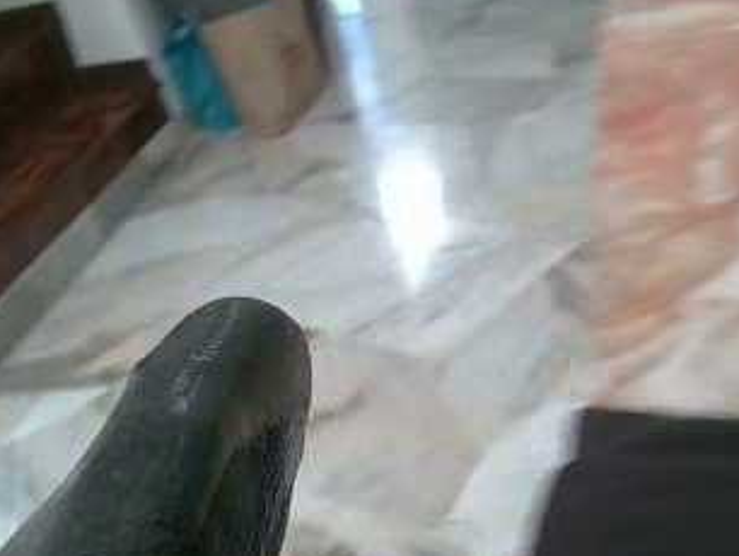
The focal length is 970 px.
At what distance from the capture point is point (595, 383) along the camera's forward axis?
25.5 centimetres

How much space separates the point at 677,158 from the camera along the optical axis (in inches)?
13.90

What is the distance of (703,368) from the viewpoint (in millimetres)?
246

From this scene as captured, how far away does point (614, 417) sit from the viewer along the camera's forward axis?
0.783ft

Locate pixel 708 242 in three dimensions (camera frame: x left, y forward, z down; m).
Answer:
(-0.108, 0.298, -0.011)

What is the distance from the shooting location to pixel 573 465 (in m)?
0.231

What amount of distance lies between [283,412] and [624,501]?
0.134 m

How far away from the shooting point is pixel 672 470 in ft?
0.689

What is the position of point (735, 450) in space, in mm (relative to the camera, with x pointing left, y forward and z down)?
(-82, 208, 39)

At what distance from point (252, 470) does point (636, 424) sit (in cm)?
16.8

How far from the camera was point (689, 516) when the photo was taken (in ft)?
0.635

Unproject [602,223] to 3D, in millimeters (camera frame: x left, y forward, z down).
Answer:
(-80, 327, -18)

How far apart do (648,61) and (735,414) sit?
0.258 m

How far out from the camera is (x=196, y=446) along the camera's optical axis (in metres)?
0.075

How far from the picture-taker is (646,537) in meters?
0.194
